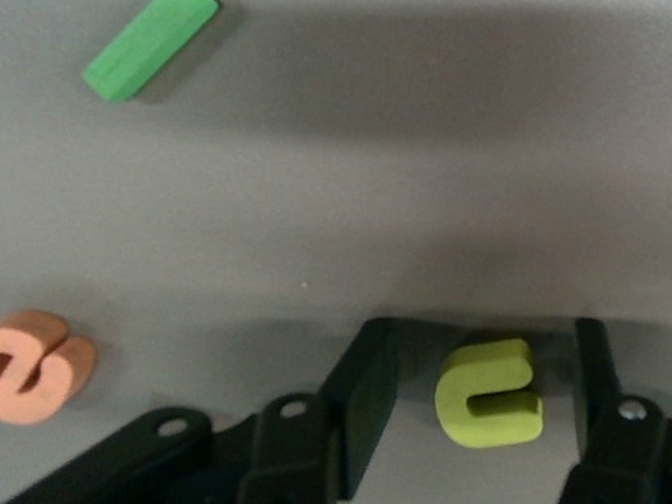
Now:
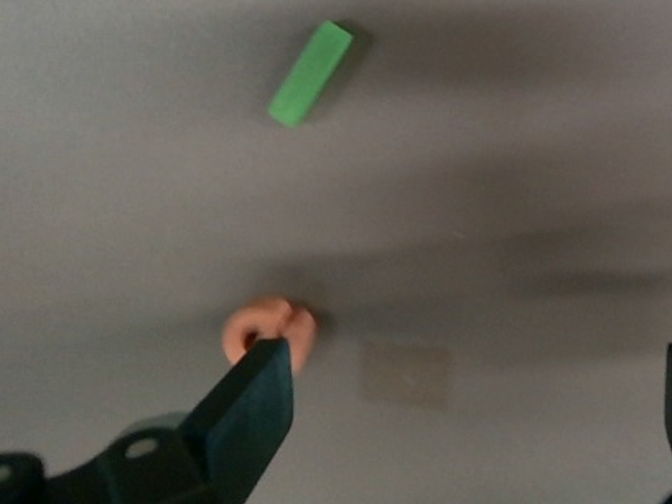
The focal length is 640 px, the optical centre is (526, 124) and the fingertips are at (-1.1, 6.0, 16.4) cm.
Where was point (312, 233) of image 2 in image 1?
[115, 240]
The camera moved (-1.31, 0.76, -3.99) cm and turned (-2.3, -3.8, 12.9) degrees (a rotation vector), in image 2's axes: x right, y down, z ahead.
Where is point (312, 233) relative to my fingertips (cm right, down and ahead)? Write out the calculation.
In image 1: (115, 240)
Lens distortion: small
Corrected for the turn = (115, 240) rotated by (2.3, 3.8, -12.9) degrees = (207, 290)
Parallax in x = 207 − 312 = -105 px
Pixels from centre = 207 − 526 = -319 px
Depth = (focal length × move right − pixels from centre × move ahead) ÷ parallax = (640 × (-1.31) − (-319) × (-3.99)) ÷ (-105) = (-838.4 − 1272.81) ÷ (-105) = -2111.21 ÷ (-105) = 20.1 cm
Right of the camera = (x − centre x) × depth ÷ focal length = (312 − 526) × 20.1 ÷ 640 = -6.7 cm
Down from the camera = (y − centre y) × depth ÷ focal length = (233 − 124) × 20.1 ÷ 640 = 3.4 cm
From the fingertips = (right, down, depth) − fingertips = (-6.7, 3.4, 20.1) − (-1.1, 6.0, 16.4) = (-5.6, -2.6, 3.7) cm
Between the fingers? no
